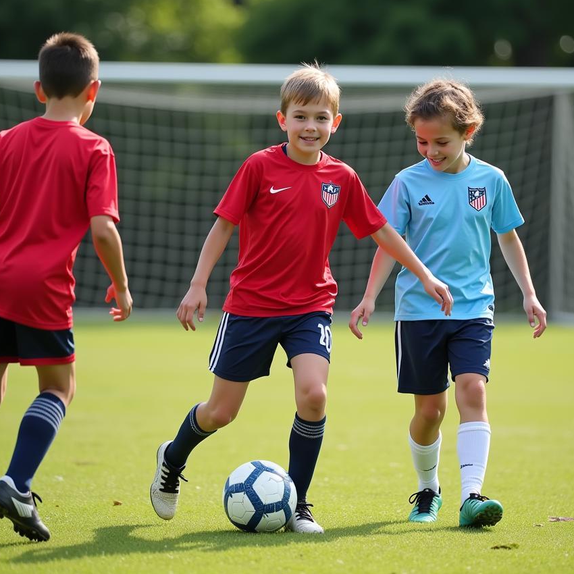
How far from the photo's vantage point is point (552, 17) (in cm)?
4952

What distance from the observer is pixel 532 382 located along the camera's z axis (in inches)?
784

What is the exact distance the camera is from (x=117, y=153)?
1539 inches

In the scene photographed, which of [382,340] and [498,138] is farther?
[498,138]

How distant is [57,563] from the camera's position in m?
7.01

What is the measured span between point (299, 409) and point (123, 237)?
3144 cm

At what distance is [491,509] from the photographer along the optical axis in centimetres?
815

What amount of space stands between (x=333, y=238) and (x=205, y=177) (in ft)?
101

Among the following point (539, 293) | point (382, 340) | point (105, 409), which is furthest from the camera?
point (539, 293)

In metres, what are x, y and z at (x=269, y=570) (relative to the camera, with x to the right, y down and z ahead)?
(-0.06, 0.92, 6.89)

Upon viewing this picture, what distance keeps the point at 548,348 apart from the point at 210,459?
14988 mm

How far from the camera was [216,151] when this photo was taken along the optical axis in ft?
130

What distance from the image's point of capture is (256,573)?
678 cm

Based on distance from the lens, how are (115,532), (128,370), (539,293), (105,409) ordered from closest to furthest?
(115,532)
(105,409)
(128,370)
(539,293)

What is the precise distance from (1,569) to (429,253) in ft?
9.90

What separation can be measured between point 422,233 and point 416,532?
5.26 feet

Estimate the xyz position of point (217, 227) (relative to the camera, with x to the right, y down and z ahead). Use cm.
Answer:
(-28, -24, 851)

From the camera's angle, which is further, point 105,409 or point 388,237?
point 105,409

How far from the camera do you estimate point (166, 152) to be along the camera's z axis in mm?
39047

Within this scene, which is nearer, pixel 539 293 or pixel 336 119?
pixel 336 119

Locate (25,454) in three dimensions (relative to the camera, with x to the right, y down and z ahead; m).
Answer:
(-0.93, 0.60, 7.57)

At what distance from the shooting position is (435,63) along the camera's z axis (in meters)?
45.7

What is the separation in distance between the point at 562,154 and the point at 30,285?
28101mm
